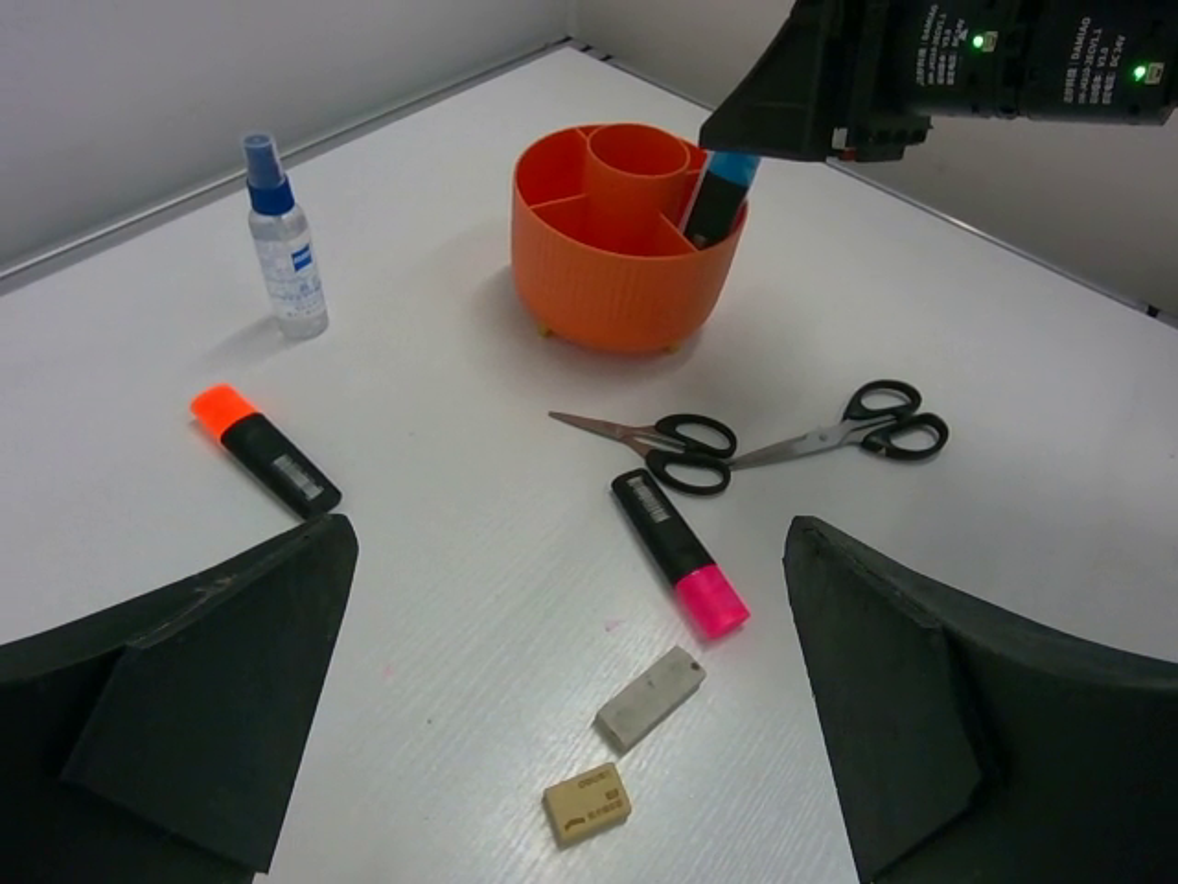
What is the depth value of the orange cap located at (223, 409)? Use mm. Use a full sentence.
Measured from the camera, the orange cap located at (223, 409) is 398mm away.
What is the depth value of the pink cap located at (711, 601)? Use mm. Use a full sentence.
Measured from the camera, the pink cap located at (711, 601) is 363mm away.
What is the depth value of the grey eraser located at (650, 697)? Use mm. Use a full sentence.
Measured from the camera, the grey eraser located at (650, 697) is 334mm away.
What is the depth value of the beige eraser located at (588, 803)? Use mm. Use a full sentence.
Measured from the camera, the beige eraser located at (588, 803) is 301mm away.
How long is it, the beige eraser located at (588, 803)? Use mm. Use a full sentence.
Lengthwise, the beige eraser located at (588, 803) comes in at around 34mm.
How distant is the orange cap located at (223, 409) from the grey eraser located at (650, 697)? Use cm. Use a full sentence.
As the crow flies, the grey eraser located at (650, 697) to the orange cap located at (223, 409) is 27.8cm.
